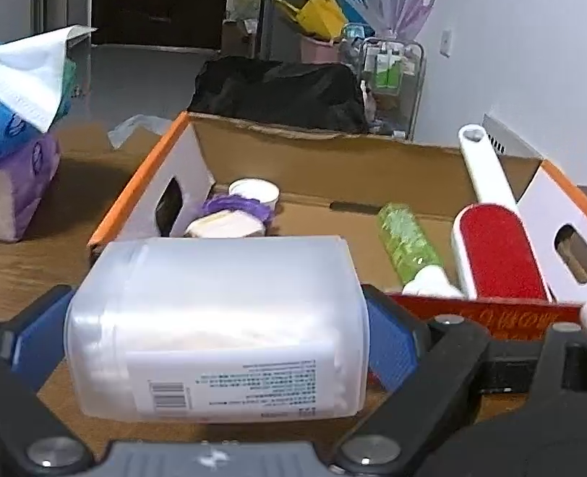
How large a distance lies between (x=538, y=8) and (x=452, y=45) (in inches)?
20.80

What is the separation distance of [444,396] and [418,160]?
0.395 meters

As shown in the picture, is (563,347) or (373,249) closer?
(563,347)

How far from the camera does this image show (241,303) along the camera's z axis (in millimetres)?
132

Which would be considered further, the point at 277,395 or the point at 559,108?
the point at 559,108

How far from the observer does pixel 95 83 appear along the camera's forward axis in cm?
324.4

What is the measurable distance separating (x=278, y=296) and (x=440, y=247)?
1.085 feet

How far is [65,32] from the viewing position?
0.347 meters

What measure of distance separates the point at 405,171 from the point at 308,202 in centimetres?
8.9

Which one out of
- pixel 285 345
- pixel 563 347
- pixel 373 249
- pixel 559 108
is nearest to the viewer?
pixel 563 347

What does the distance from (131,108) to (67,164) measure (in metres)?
2.591

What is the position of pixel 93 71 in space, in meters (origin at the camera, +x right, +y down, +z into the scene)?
(-1.414, -1.179, 3.534)

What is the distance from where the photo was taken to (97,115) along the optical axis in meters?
2.736

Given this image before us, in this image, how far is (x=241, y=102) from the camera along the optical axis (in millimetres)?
1451

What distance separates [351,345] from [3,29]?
306.3 centimetres

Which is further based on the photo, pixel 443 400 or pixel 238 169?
pixel 238 169

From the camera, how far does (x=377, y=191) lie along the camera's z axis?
0.471 m

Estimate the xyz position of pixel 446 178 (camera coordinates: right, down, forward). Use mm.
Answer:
(136, -49, 463)

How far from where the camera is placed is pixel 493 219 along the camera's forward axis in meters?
0.362

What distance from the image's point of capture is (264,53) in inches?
114.91

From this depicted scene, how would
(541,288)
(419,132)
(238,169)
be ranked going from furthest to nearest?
(419,132)
(238,169)
(541,288)

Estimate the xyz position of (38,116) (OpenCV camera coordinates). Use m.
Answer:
(-0.178, -0.083, 0.343)

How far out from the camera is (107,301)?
12.9 cm
